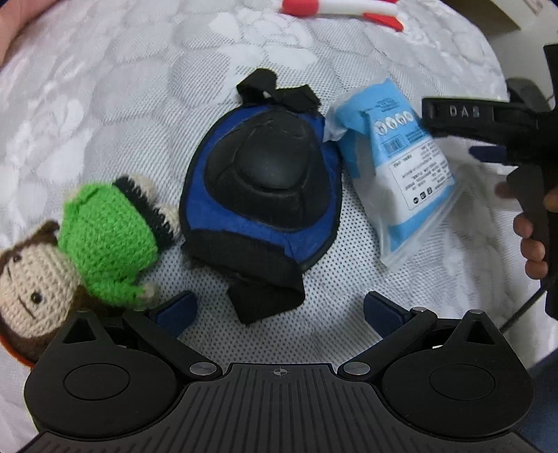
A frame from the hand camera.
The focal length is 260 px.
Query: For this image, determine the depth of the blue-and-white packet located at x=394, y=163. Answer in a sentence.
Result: From where the picture was taken, the blue-and-white packet located at x=394, y=163 is about 13.9 cm away.
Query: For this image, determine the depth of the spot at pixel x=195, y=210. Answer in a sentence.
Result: From where the picture was taken, the spot at pixel x=195, y=210 is about 13.7 cm away.
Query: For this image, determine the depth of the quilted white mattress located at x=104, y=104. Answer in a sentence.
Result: From where the picture was taken, the quilted white mattress located at x=104, y=104 is about 15.8 cm away.
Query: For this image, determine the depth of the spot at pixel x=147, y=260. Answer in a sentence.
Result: From where the picture was taken, the spot at pixel x=147, y=260 is about 12.5 cm away.
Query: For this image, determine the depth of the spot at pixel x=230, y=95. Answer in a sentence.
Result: From where the picture was taken, the spot at pixel x=230, y=95 is about 17.7 cm away.
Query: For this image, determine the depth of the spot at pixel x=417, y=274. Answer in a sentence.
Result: From where the picture was taken, the spot at pixel x=417, y=274 is about 17.0 cm away.
